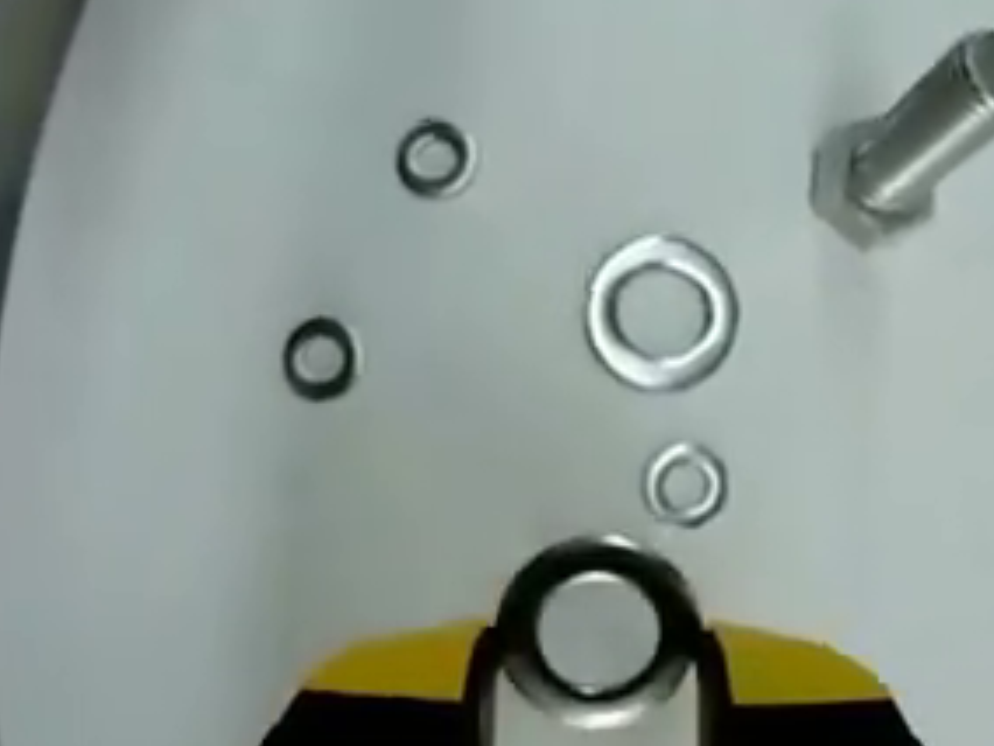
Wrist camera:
What does the small washer at (638,369) measure across (cm)?
about 3.6 cm
How far into the scene is the small washer at (638,369), counting from the camera (cm)?
about 16.9 cm
